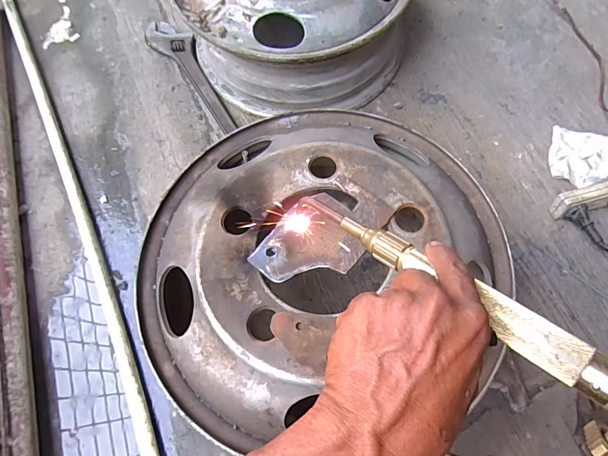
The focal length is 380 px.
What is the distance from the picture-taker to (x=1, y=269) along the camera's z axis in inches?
24.64

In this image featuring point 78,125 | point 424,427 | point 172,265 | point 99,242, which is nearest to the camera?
point 424,427

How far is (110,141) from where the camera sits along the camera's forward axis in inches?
29.98

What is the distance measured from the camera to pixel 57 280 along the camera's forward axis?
659 millimetres

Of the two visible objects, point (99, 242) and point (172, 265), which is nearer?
point (172, 265)

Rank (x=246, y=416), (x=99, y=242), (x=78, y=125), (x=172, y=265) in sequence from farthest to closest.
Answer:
(x=78, y=125)
(x=99, y=242)
(x=172, y=265)
(x=246, y=416)

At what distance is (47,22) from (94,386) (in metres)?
0.805

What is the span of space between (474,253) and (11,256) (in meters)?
0.704

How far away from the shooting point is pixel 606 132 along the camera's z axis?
683 mm

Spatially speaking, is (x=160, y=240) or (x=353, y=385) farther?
(x=160, y=240)

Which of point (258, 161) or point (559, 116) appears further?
point (559, 116)

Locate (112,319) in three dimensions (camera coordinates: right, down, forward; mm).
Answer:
(-292, 140, 603)

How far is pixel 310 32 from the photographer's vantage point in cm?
59.2

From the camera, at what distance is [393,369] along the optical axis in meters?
0.188

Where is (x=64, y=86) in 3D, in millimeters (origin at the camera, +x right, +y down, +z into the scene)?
(-496, -294, 826)

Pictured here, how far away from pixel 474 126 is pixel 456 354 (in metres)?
0.638

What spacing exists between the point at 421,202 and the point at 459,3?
2.198 feet

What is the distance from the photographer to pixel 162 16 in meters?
0.890

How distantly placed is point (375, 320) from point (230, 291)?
0.754 ft

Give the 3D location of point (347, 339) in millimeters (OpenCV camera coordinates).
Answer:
(24, 61, 206)

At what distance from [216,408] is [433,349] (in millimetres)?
282

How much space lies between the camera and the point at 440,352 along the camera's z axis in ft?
0.617

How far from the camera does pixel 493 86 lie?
0.747 m
